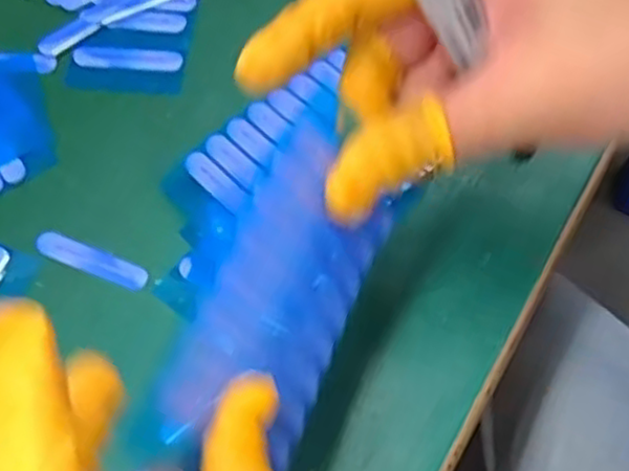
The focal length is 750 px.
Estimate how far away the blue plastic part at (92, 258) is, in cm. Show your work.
Endpoints: (36, 240), (146, 282)
True span ≈ 4.9 cm
Apparent span = sqrt((146 - 36)^2 + (282 - 240)^2) = 118 px
Distance = focal length * true span / apparent span = 750 * 4.9 / 118 = 31.1 cm
